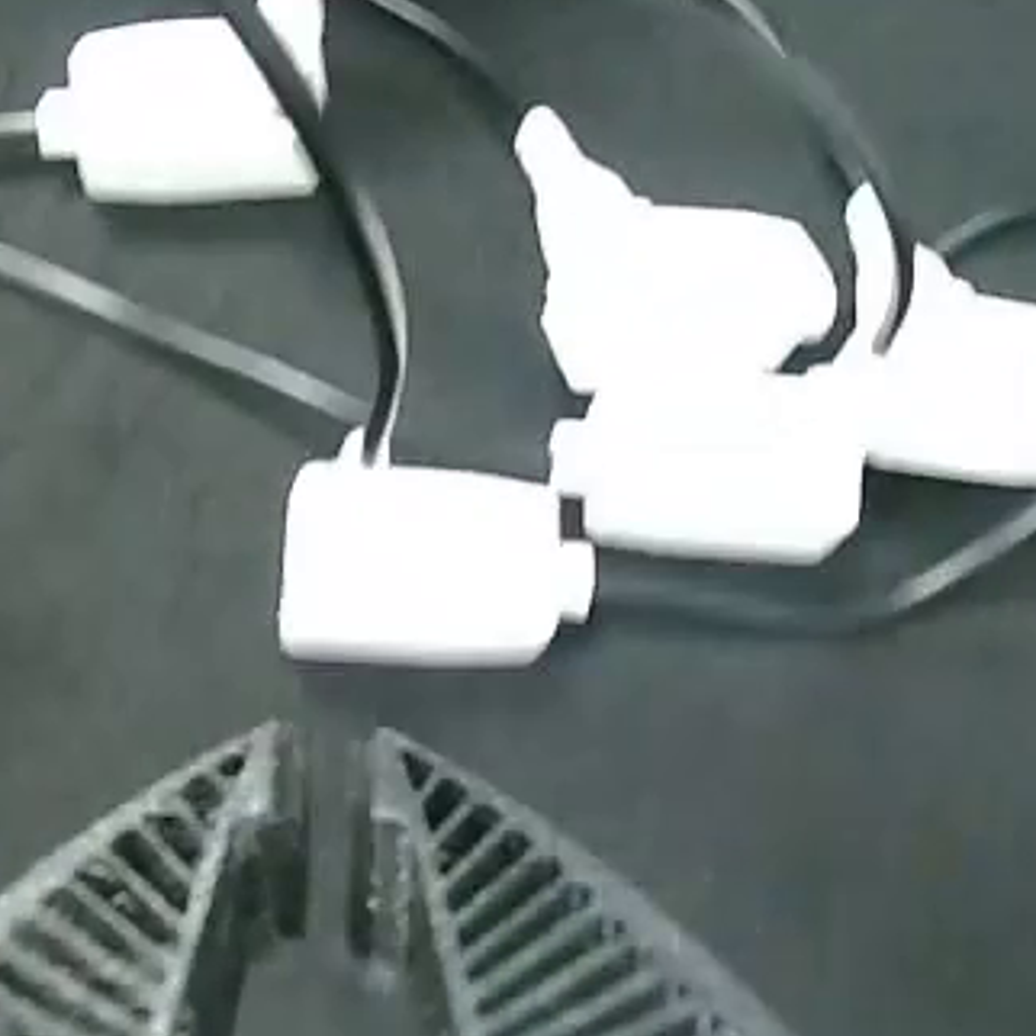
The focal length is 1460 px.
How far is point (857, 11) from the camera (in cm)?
31.9
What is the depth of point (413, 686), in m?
0.27
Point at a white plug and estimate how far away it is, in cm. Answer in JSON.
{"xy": [657, 291], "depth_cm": 27.7}
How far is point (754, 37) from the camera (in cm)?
31.2
